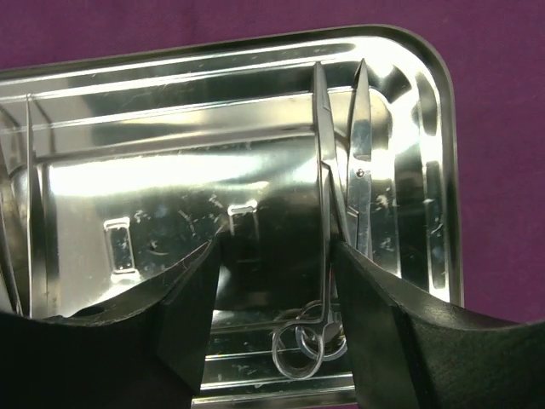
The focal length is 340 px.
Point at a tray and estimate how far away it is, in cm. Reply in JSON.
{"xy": [163, 148], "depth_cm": 14.8}
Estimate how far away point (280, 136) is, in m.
0.14
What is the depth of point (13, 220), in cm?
15.3
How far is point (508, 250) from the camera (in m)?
0.15
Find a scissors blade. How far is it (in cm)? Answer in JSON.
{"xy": [358, 187], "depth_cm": 14.6}
